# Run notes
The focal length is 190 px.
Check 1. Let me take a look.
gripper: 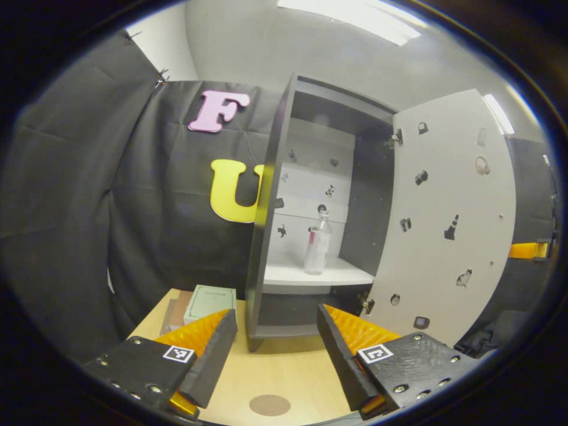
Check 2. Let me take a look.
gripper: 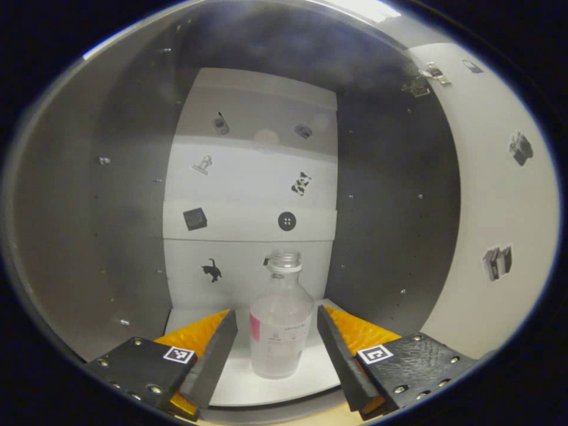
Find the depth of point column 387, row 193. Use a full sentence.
The image puts point column 387, row 193 at a depth of 289 mm.

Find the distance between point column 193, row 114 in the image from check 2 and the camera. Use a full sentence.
Point column 193, row 114 in the image from check 2 lies at roughly 309 mm from the camera.

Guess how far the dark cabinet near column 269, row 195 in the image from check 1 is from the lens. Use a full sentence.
The distance from the camera to the dark cabinet near column 269, row 195 in the image from check 1 is 423 mm.

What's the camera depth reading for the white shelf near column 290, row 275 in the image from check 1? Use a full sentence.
From the look of it, the white shelf near column 290, row 275 in the image from check 1 is 501 mm from the camera.

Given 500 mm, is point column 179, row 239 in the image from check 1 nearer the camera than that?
No.

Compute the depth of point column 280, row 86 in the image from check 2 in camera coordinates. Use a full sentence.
The range from the camera to point column 280, row 86 in the image from check 2 is 371 mm.

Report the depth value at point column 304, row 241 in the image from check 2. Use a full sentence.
From where the picture was taken, point column 304, row 241 in the image from check 2 is about 405 mm away.

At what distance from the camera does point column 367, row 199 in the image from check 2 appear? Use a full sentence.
The scene depth at point column 367, row 199 in the image from check 2 is 336 mm.

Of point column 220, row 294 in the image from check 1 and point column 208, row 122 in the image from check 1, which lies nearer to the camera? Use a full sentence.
Of point column 220, row 294 in the image from check 1 and point column 208, row 122 in the image from check 1, the camera is closer to point column 220, row 294 in the image from check 1.

